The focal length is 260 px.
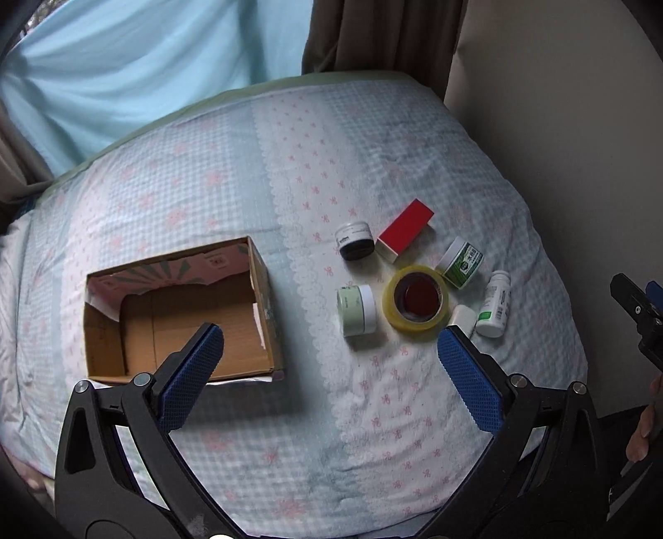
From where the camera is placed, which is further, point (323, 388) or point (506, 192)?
point (506, 192)

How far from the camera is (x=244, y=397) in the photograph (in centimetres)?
31.4

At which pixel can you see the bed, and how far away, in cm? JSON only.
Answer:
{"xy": [290, 166], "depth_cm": 47.2}

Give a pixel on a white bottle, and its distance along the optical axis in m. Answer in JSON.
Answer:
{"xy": [494, 305], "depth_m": 0.326}

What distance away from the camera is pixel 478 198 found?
1.460 feet

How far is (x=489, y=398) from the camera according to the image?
0.07 metres

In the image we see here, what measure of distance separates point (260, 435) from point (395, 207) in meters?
0.44

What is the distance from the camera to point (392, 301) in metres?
0.34

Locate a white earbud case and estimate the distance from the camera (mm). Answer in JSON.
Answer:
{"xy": [462, 317], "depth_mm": 349}

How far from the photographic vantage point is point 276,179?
1.506 ft

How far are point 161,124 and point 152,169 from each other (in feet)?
0.61

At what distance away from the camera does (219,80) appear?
714 mm

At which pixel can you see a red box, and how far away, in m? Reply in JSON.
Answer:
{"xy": [405, 235], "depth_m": 0.380}

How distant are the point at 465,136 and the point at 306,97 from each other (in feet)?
1.37

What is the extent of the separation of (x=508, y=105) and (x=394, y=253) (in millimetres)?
602

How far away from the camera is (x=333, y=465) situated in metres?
0.27

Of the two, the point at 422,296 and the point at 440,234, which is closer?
the point at 422,296

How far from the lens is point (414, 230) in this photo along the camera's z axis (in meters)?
0.38

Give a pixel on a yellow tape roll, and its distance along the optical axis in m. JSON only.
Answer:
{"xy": [417, 305], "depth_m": 0.342}

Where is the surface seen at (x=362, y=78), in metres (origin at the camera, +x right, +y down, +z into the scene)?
(0.092, -0.506, 0.608)

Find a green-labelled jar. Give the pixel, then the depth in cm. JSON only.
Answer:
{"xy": [461, 262], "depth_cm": 33.9}

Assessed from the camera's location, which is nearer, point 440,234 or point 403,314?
point 403,314

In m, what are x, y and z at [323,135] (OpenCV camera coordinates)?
(-0.017, -0.254, 0.508)
